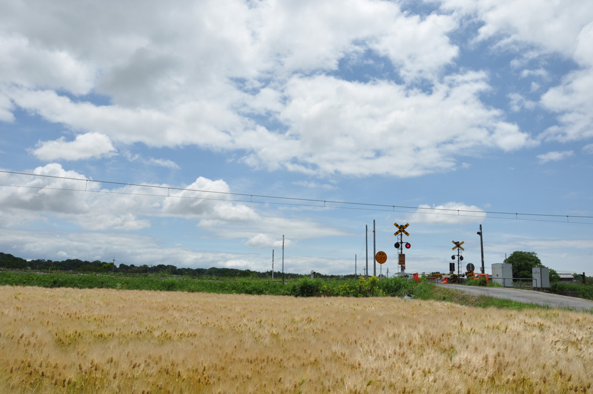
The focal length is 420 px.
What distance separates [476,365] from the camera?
5895 millimetres

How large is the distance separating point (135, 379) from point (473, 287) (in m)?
34.8

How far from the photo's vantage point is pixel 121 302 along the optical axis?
15.0m

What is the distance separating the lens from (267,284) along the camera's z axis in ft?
118

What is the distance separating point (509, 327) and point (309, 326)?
4500 millimetres

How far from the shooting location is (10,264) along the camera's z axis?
7056 centimetres

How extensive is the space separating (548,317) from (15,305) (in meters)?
14.7

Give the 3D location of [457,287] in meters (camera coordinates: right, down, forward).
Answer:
(12.84, 7.24, 33.31)

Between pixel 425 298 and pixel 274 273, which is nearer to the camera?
pixel 425 298

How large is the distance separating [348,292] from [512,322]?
19.7 metres

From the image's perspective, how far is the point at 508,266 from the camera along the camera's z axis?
4438 cm

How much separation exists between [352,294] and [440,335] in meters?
21.5

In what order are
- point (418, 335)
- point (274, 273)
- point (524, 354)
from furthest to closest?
point (274, 273)
point (418, 335)
point (524, 354)

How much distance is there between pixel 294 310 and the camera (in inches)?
551

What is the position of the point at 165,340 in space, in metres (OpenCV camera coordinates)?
(-2.50, 2.74, 7.93)

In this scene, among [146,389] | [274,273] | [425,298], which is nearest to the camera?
[146,389]

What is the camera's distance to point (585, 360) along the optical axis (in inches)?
275

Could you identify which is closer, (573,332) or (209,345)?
(209,345)

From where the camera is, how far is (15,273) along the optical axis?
40750 mm

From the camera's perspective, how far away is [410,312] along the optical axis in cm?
1349

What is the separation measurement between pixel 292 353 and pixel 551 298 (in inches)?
922

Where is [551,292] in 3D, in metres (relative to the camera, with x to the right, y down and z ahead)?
(20.96, 7.85, 34.34)

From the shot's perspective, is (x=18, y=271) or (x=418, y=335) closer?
(x=418, y=335)
